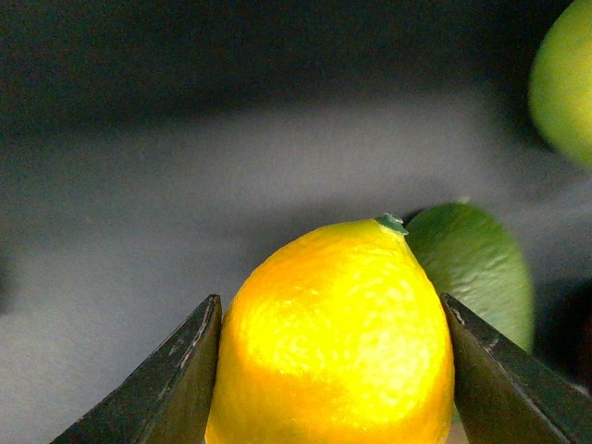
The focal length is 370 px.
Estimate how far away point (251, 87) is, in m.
0.18
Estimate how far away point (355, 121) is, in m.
0.18
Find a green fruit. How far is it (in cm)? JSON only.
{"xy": [560, 90], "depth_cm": 12.7}
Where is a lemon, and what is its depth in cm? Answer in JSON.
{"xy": [336, 349], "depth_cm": 7.4}
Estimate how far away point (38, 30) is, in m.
0.18
